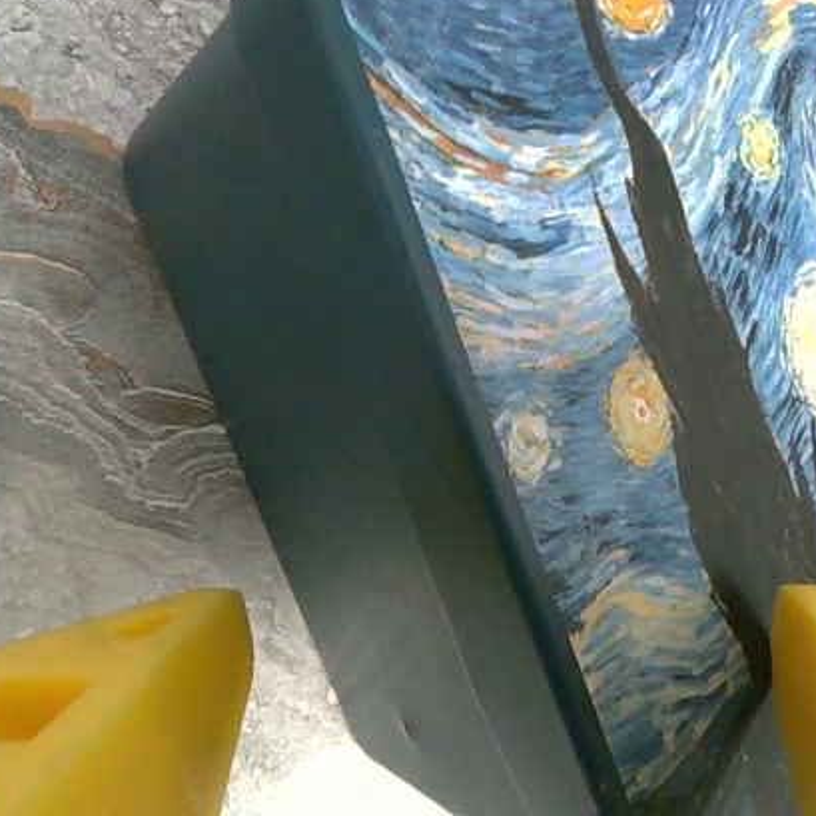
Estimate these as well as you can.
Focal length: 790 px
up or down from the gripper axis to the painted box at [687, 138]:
up
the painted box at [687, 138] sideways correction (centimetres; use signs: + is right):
+2
